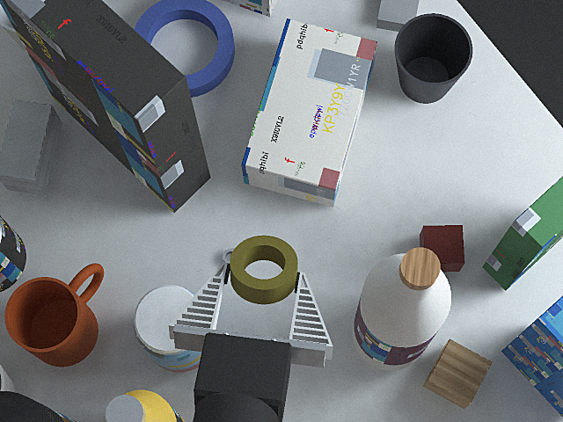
does point x=33, y=128 sit further than 0.8 meters away from the lens
A. No B. Yes
B. Yes
Can you tell me whether point x=463, y=4 or the bottle at pixel x=401, y=309 is closer to the camera?
A. the bottle at pixel x=401, y=309 B. point x=463, y=4
A. the bottle at pixel x=401, y=309
camera to the jar at pixel x=157, y=327 distance pls
A. 0.67 meters B. 1.04 meters
B. 1.04 meters
Quick one: depth of point x=398, y=6?
A. 1.23 meters B. 12.71 meters C. 2.68 meters D. 5.84 meters
A. 1.23 meters
What depth does the camera see the box at pixel x=116, y=90 at?
A. 0.20 meters B. 0.09 meters C. 0.43 meters D. 0.94 meters
D. 0.94 meters
What depth does the camera see point x=61, y=79 at?
A. 1.08 meters B. 0.53 meters
A. 1.08 meters
Checking: how far is point x=47, y=78 from my camera right now?
A. 1.15 meters B. 0.66 meters
A. 1.15 meters
Could you estimate how far point x=296, y=99 is from the camera?
A. 2.22 meters B. 1.16 meters
B. 1.16 meters
